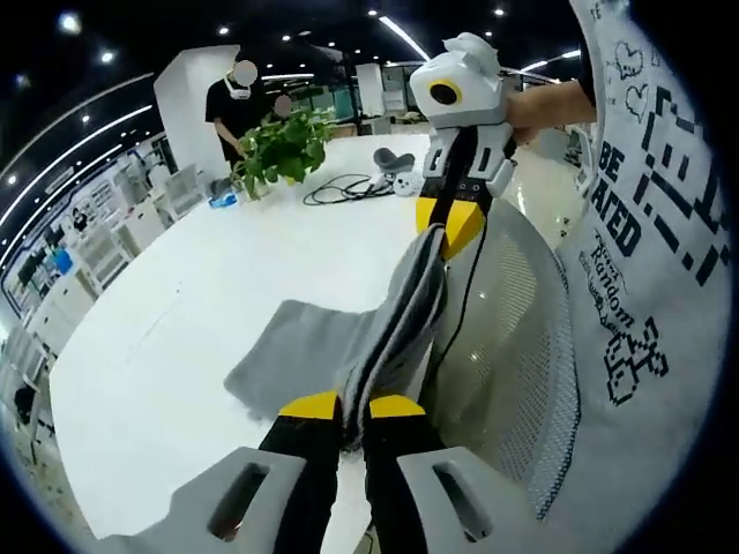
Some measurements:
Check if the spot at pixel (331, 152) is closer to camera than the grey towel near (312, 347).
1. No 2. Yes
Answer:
1
